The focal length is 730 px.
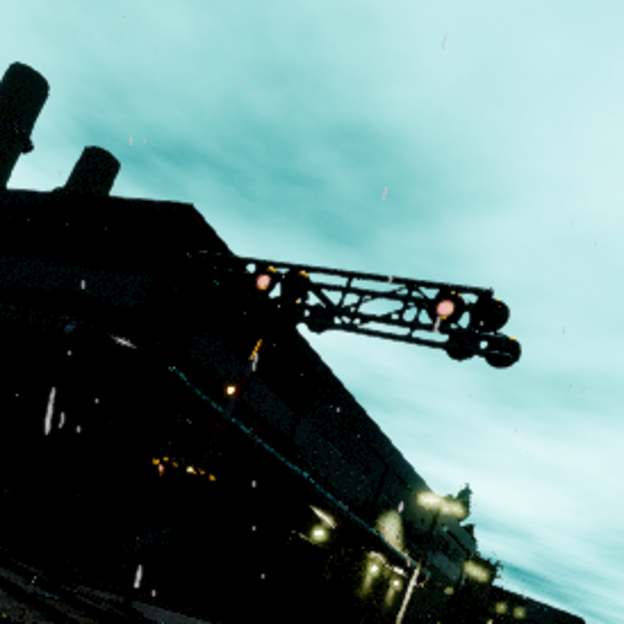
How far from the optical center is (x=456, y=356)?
15.9 m

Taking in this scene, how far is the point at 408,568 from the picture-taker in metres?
40.5

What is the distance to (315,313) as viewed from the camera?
1764cm

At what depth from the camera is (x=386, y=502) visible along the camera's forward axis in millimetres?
40111
